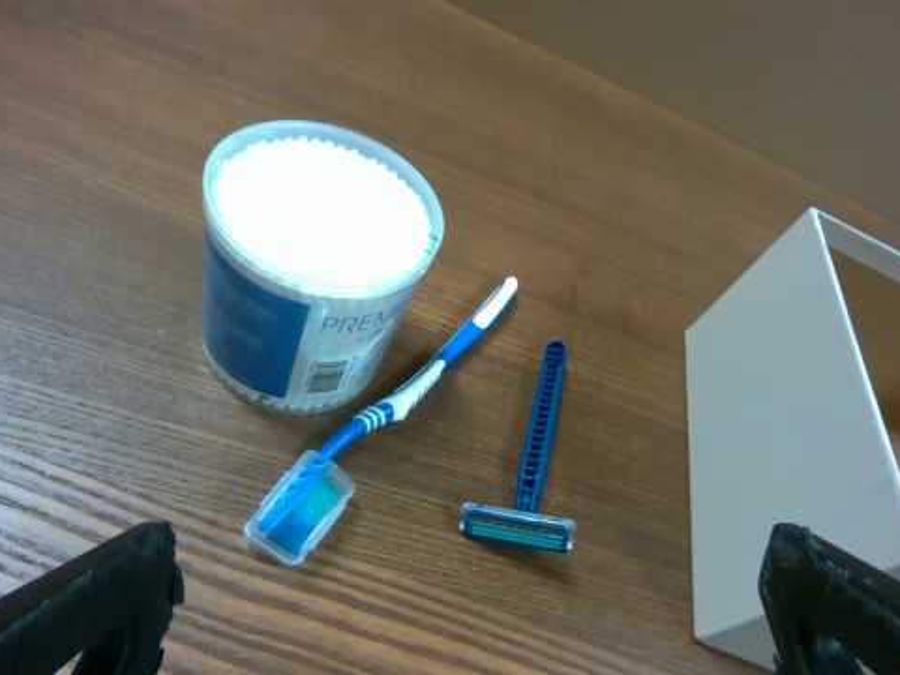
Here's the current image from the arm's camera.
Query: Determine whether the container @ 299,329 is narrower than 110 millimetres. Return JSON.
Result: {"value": true}
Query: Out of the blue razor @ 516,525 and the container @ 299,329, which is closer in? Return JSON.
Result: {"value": "container"}
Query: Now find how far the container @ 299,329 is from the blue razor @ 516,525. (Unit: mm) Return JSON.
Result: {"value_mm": 112}
